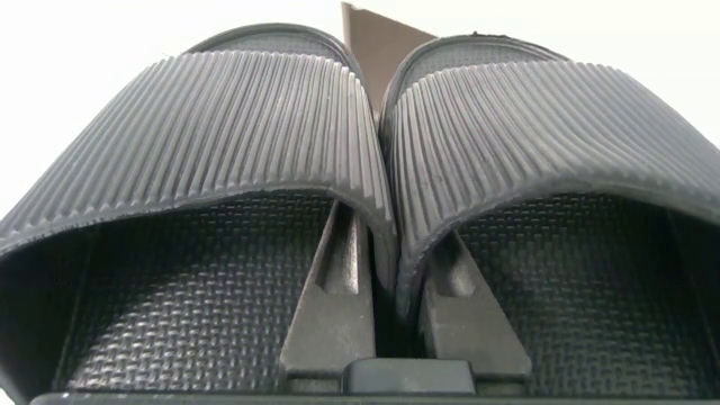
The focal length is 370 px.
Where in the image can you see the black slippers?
(249, 134)

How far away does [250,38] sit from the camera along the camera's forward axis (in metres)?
0.145
